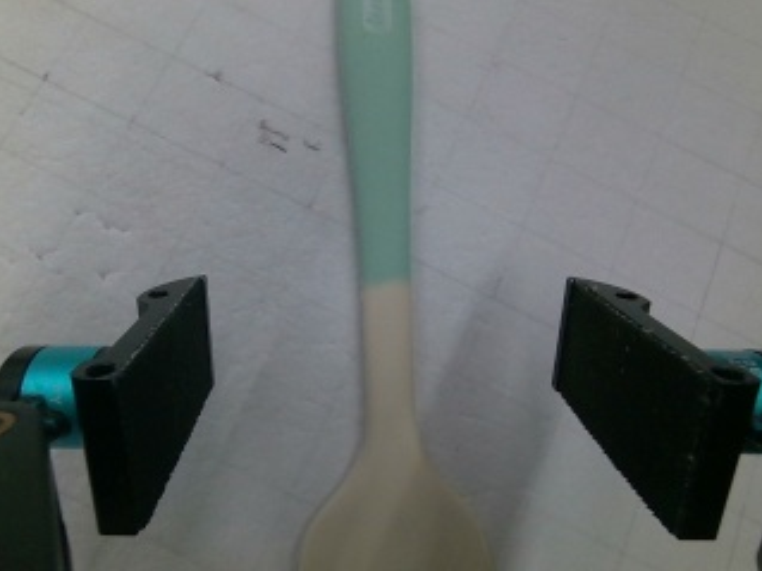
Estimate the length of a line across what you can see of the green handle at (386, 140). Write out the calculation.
Physical size ≈ 1.5 cm
Edge pixels: (351, 142), (410, 140)
Size in pixels = √((410 - 351)² + (142 - 140)²) = 59 px
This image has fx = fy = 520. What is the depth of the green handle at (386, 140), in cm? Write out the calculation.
Depth = focal length × physical size / size in pixels = 520 × 1.5 / 59 = 13.2 cm
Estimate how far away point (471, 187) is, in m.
0.126
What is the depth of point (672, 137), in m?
0.133
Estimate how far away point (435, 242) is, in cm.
12.3
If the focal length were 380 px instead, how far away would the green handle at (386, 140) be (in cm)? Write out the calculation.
Depth = focal length × physical size / size in pixels = 380 × 1.5 / 59 = 9.7 cm
